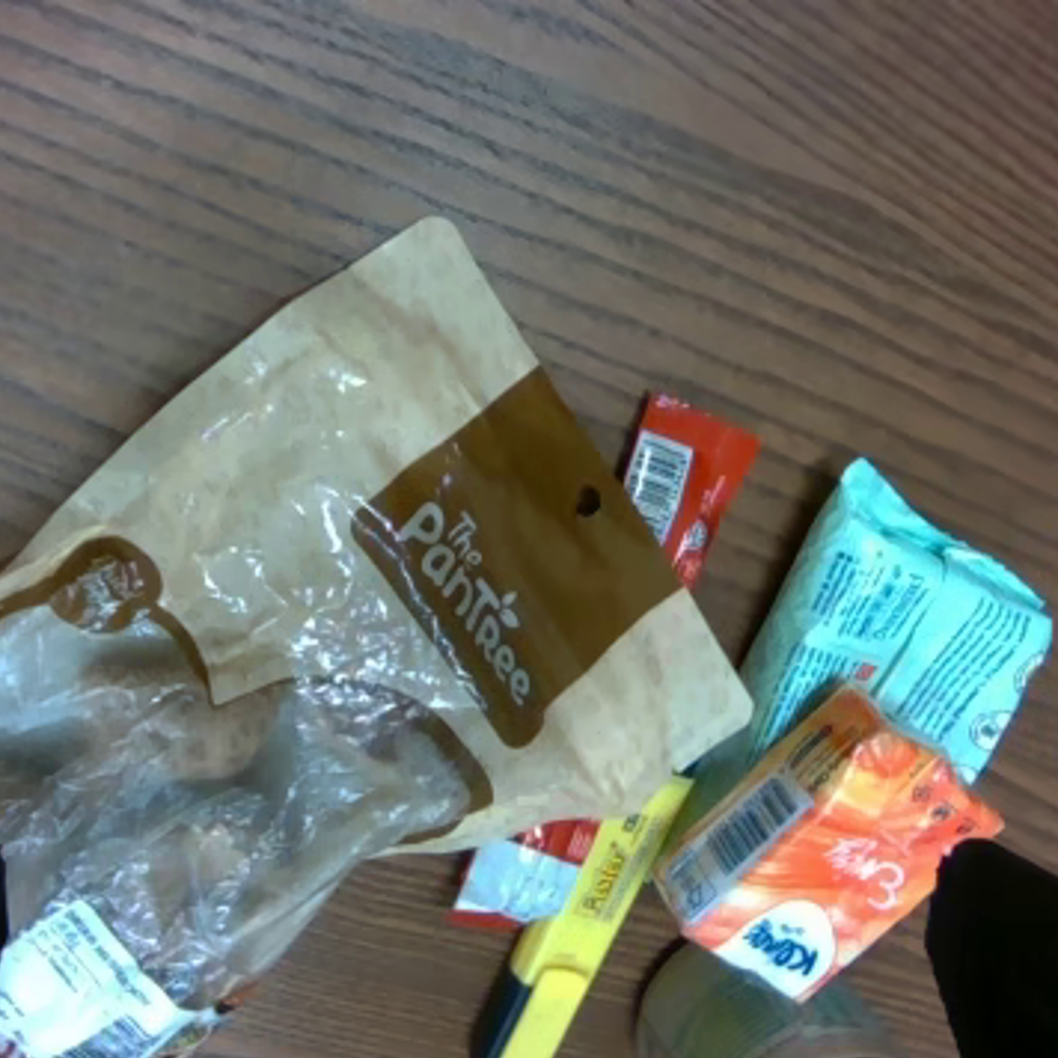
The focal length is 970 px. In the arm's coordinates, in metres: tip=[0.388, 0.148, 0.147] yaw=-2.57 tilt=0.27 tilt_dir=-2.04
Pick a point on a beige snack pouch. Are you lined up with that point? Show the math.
Beige snack pouch: pixel (334, 649)
Spot straight below the gripper: (344, 528)
Gap right in the image ≈ -0.003 m
Gap up in the image ≈ -0.029 m
Image right, in the arm's axes = (cos(yaw), sin(yaw)) = (cos(-2.57), sin(-2.57)) = (-0.841, -0.541)
Image up, in the arm's axes = (-sin(yaw), cos(yaw)) = (0.541, -0.841)
Move = gap right · image right + gap up · image up = -0.003 · (-0.841, -0.541) + (-0.029) · (0.541, -0.841) = (-0.013, 0.026) m
New position = tip + move = (0.388, 0.148) + (-0.013, 0.026) = (0.375, 0.174) m
Distance to move = √((-0.013)² + 0.026²) = 0.029 m
Lined up (within 0.02 m)? 0.029 ≥ 0.02, so no
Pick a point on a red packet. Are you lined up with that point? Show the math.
Red packet: pixel (690, 459)
Spot straight below the gripper: (344, 528)
Gap right in the image ≈ 0.090 m
Gap up in the image ≈ 0.007 m
Image right, in the arm's axes = (cos(yaw), sin(yaw)) = (cos(-2.57), sin(-2.57)) = (-0.841, -0.541)
Image up, in the arm's axes = (-sin(yaw), cos(yaw)) = (0.541, -0.841)
Move = gap right · image right + gap up · image up = 0.090 · (-0.841, -0.541) + 0.007 · (0.541, -0.841) = (-0.072, -0.055) m
New position = tip + move = (0.388, 0.148) + (-0.072, -0.055) = (0.316, 0.093) m
Distance to move = √((-0.072)² + (-0.055)²) = 0.091 m
Lined up (within 0.02 m)? 0.091 ≥ 0.02, so no
